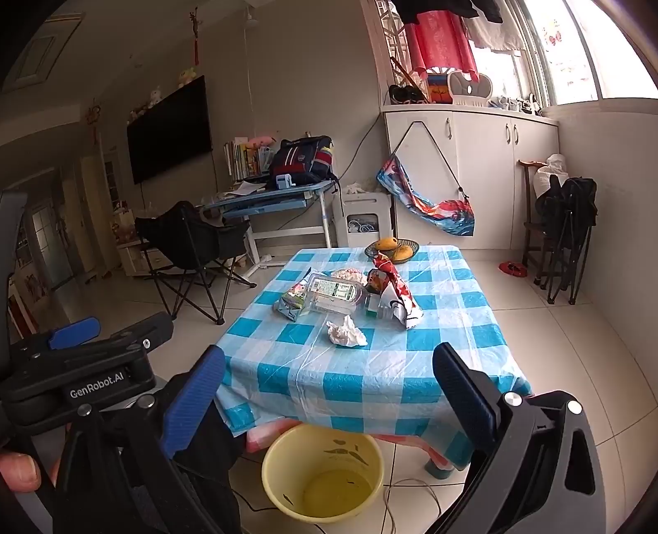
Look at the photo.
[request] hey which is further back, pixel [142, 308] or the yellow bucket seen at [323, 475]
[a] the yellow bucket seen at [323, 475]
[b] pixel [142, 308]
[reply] b
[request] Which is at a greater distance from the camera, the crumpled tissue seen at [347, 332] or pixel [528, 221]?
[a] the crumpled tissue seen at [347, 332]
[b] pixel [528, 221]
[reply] b
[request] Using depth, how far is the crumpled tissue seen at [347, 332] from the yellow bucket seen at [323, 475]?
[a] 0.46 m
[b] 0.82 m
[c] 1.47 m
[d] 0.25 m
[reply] a
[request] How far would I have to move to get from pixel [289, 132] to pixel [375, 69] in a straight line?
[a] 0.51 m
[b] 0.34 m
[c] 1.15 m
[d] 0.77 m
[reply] d
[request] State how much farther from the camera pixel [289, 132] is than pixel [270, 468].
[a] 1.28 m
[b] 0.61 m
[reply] a
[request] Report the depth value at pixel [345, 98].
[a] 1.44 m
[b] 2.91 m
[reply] a
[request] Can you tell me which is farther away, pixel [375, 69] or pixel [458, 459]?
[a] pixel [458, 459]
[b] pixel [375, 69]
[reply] b
